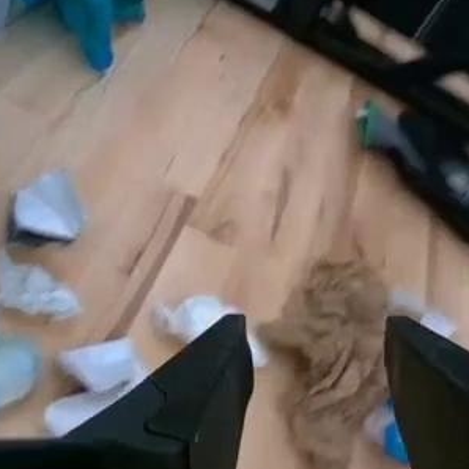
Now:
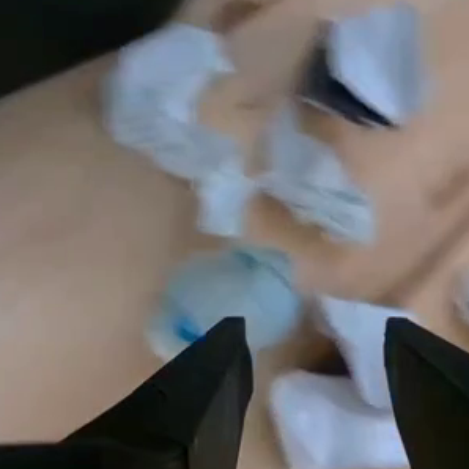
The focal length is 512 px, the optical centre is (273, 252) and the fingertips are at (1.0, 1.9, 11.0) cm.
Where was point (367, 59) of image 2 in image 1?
[45, 207]
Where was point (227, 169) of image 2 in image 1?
out of view
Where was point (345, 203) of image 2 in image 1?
[50, 292]
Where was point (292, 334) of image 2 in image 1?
[48, 379]
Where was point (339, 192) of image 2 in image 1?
[45, 288]
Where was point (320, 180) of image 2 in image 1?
[30, 285]
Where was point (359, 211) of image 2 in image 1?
[62, 293]
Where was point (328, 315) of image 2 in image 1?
[66, 361]
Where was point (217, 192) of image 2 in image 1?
out of view
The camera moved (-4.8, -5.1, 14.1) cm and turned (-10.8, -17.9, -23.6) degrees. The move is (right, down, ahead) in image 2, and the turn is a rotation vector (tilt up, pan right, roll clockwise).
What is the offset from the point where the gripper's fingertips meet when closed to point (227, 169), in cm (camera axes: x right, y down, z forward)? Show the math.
Same point in image 1: out of view, so can't triangulate
Depth ≈ 16.5 cm
Right of the camera = (x - centre x) · depth / focal length = (227 - 273) · 16.5 / 512 = -1.5 cm
Down from the camera = (y - centre y) · depth / focal length = (169 - 252) · 16.5 / 512 = -2.7 cm
Offset = (right, down, depth) - fingertips = (-1.5, -2.7, 16.5) - (1.0, 1.9, 11.0) = (-2.5, -4.6, 5.5) cm
Between the fingers? no
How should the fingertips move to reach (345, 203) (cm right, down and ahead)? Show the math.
Same point in image 1: (50, 292)
Lens distortion: small
With the camera's turn undone = (50, 292) rotated by (10.8, 17.9, 23.6) degrees = (238, 142)
Parallax in x = 238 - 345 = -107 px
Pixels from centre = 238 - 273 = -35 px
Depth = (focal length · move right - pixels from centre · move ahead) / parallax = (512 · (-4.8) - (-35) · 14.1) / (-107) = (-2457.6 - (-493.5)) / (-107) = -1964.1 / (-107) = 18.4 cm
Right of the camera = (x - centre x) · depth / focal length = (345 - 273) · 18.4 / 512 = 2.6 cm
Down from the camera = (y - centre y) · depth / focal length = (203 - 252) · 18.4 / 512 = -1.8 cm
Offset = (right, down, depth) - fingertips = (2.6, -1.8, 18.4) - (1.0, 1.9, 11.0) = (1.6, -3.7, 7.4) cm
Between the fingers? no
